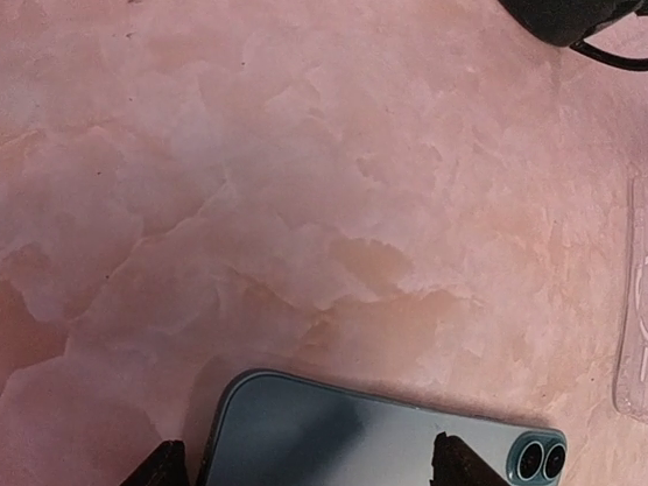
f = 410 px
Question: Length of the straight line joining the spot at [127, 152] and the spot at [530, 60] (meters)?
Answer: 0.202 m

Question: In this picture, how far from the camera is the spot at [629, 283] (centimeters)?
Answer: 19.4 cm

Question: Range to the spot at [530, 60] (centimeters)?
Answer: 19.0 cm

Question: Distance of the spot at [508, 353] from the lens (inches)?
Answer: 5.6 in

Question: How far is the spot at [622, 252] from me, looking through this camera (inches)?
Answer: 7.7 in

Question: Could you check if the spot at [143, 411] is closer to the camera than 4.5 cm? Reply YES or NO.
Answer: NO

